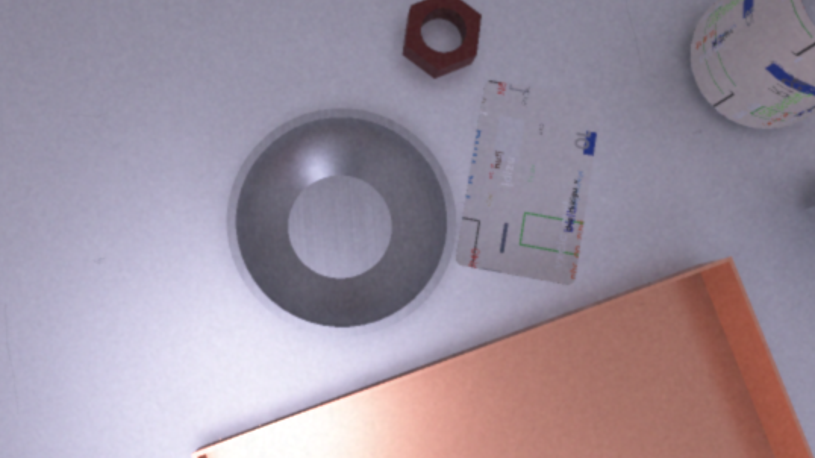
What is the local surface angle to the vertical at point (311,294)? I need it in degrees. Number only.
54
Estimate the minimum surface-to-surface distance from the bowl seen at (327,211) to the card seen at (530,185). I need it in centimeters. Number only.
1.8
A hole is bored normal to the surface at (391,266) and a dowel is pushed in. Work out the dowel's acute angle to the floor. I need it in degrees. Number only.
58
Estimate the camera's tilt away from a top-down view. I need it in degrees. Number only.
8
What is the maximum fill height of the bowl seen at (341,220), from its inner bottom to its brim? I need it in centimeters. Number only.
2.0
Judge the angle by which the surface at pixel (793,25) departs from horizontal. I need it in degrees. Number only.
90
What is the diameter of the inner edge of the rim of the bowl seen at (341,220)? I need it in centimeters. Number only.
9.1
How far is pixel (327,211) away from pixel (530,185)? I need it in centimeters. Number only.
9.3
